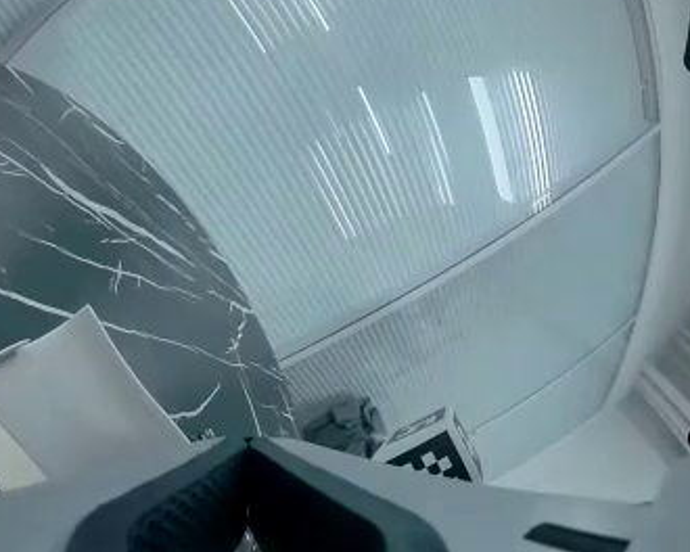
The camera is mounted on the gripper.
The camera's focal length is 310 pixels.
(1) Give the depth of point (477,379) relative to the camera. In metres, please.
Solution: 1.341m
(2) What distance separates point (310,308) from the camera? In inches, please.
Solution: 34.8in
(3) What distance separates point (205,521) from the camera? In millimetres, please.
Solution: 70mm
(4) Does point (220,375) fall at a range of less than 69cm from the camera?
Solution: yep
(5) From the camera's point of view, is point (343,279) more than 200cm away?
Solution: nope
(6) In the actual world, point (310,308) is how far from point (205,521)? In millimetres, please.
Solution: 816mm
